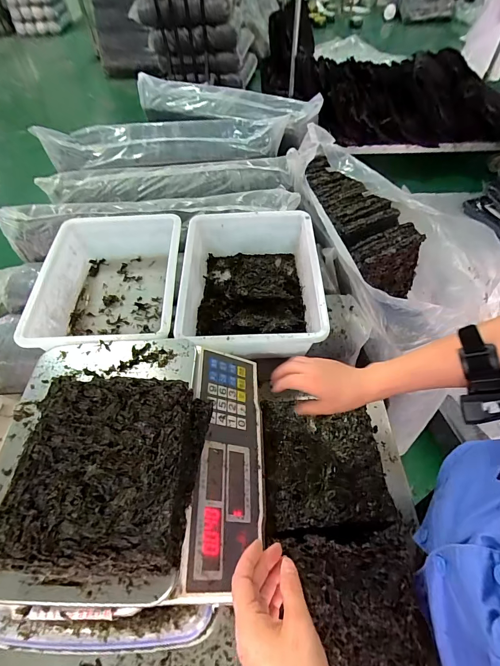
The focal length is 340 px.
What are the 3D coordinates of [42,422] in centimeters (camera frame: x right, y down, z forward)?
(-24.3, 10.5, 40.3)

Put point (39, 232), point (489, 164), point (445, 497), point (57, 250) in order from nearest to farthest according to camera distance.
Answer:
1. point (445, 497)
2. point (57, 250)
3. point (39, 232)
4. point (489, 164)

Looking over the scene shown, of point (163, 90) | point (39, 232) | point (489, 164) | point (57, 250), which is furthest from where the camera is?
point (489, 164)

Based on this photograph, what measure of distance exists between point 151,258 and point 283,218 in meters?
0.344

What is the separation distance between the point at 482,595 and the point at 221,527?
26.6 cm

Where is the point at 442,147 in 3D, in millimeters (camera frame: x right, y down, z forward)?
(1224, -1176, 2186)

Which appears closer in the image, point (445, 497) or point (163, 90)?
point (445, 497)

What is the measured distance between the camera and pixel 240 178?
1009 millimetres

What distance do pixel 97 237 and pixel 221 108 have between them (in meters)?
0.768

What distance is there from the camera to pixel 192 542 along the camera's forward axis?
38.9 centimetres

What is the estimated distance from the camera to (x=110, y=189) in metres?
1.027

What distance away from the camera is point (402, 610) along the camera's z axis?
39.9 centimetres

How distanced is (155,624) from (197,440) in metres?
0.223

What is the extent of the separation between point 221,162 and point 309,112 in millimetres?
367

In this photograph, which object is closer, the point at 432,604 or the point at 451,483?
the point at 432,604

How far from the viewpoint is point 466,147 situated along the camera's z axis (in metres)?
2.195

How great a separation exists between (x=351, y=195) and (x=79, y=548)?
0.892 metres

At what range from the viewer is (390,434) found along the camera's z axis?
0.694 metres

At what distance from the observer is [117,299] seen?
2.582 ft

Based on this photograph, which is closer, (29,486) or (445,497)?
(29,486)

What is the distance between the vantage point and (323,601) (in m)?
0.410

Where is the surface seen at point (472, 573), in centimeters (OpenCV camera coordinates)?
(19.5, 21.1, 30.2)

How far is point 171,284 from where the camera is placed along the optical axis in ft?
2.305
